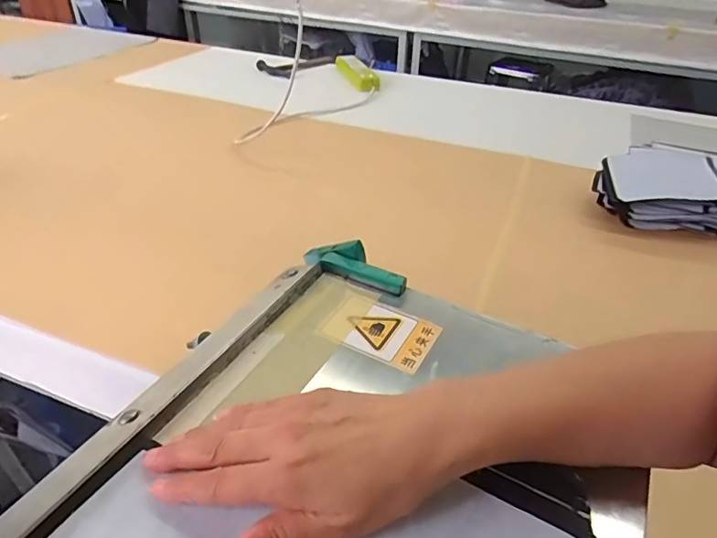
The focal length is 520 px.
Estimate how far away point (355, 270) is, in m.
0.460
